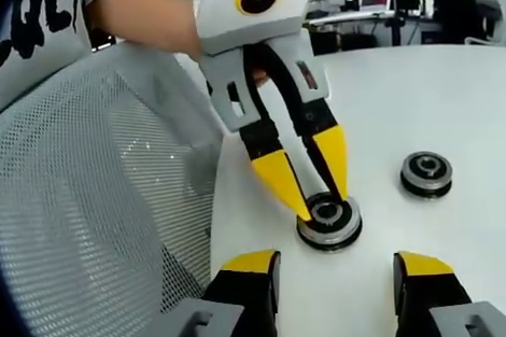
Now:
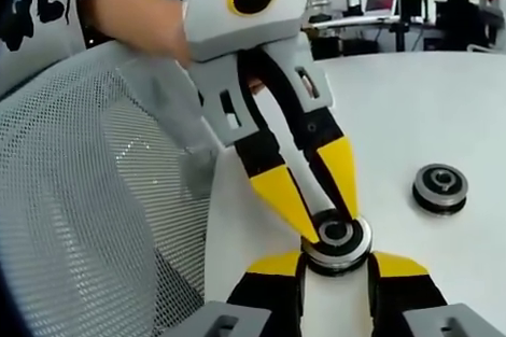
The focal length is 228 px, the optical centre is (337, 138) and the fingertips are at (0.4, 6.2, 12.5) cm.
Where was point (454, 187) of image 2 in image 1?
[439, 173]
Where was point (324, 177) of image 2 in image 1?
[319, 162]
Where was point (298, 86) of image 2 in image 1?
[298, 78]
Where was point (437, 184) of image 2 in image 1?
[423, 170]
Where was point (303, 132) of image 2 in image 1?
[302, 120]
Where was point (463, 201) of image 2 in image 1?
[448, 186]
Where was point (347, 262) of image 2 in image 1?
[337, 238]
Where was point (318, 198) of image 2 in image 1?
[313, 181]
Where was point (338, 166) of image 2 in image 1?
[332, 152]
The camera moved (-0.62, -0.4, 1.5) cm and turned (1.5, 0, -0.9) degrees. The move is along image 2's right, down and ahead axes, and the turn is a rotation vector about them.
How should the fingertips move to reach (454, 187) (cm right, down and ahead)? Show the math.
Match in image 1: (439, 173)
Lens distortion: too large to triangulate
Estimated depth ≈ 14.4 cm
Right of the camera ≈ 8.4 cm
Down from the camera ≈ 3.5 cm
From the fingertips = (right, down, depth) − fingertips = (8.4, 3.5, 14.4) − (0.4, 6.2, 12.5) = (8.0, -2.7, 1.9) cm
Is that point where the fingertips would close? no
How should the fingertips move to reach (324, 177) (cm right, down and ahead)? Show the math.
Match in image 1: (319, 162)
Lens distortion: small
With the camera's turn undone = (319, 162) rotated by (-1.5, 0, 0.9) degrees = (319, 168)
Shift in y = 168 − 177 = -9 px, too small to triangulate
Estimated depth ≈ 13.4 cm
Right of the camera = (x − centre x) × depth / focal length = (324 − 337) × 13.4 / 228 = -0.8 cm
Down from the camera = (y − centre y) × depth / focal length = (177 − 138) × 13.4 / 228 = 2.3 cm
From the fingertips = (right, down, depth) − fingertips = (-0.8, 2.3, 13.4) − (0.4, 6.2, 12.5) = (-1.2, -3.9, 0.9) cm
Is that point where the fingertips would close? no
